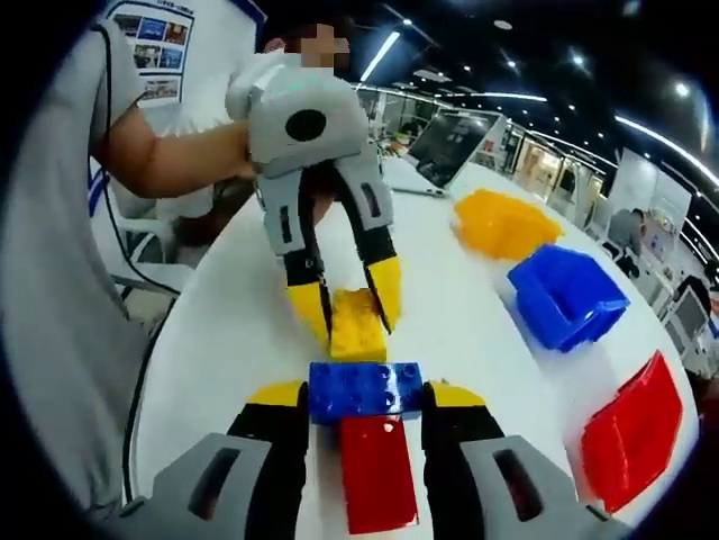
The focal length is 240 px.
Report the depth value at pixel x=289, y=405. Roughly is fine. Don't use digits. Eight centimetres.
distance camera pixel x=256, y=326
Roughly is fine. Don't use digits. Eighteen centimetres.
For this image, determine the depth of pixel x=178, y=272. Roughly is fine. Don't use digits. Twenty-nine centimetres.
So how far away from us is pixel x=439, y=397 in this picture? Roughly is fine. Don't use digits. Nine centimetres.
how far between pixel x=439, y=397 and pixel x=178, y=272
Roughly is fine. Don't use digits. Thirty-nine centimetres.
